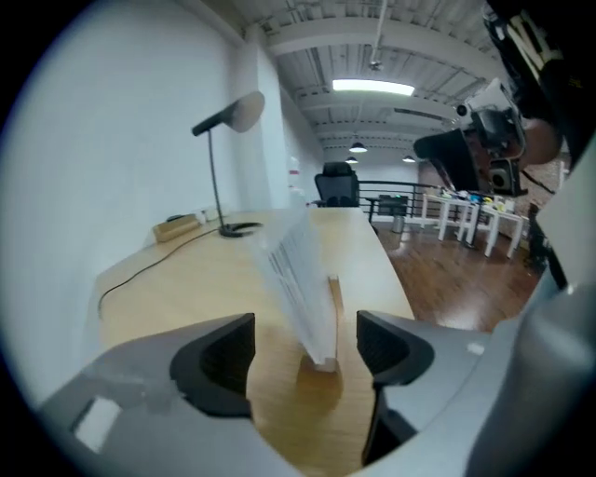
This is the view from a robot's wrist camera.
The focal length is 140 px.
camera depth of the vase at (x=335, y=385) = Not in the image
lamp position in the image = (x=229, y=120)
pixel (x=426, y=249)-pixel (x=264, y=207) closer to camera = Pixel (x=264, y=207)
